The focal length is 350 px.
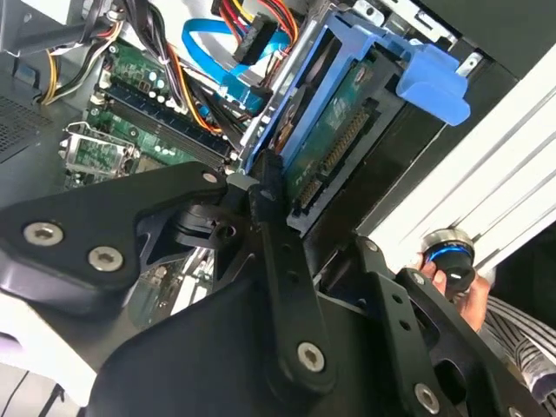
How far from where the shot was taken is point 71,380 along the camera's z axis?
0.062 m

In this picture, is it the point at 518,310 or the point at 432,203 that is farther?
the point at 518,310

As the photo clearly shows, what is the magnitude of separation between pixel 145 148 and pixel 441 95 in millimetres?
345

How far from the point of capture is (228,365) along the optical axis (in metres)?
0.062

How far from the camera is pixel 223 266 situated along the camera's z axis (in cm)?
10.6

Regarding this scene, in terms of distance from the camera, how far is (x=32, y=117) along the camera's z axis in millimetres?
328

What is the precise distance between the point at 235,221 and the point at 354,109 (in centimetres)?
5.2

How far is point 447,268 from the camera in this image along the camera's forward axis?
0.412m

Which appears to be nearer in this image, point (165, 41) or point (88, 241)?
point (88, 241)

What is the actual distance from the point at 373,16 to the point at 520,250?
28.96 inches

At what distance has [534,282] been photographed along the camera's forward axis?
679 millimetres

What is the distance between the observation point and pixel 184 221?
102 millimetres

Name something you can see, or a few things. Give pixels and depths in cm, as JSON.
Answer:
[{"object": "disk", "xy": [334, 144], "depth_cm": 11.5}]

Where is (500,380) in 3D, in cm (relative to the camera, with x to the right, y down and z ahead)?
(5.6, 4.3, 8.5)

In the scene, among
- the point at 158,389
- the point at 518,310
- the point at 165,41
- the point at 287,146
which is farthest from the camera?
the point at 518,310

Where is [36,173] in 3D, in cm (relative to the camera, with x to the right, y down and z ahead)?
(-23.9, -3.4, 34.1)

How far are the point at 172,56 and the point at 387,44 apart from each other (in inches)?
8.48

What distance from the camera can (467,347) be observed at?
0.094 metres
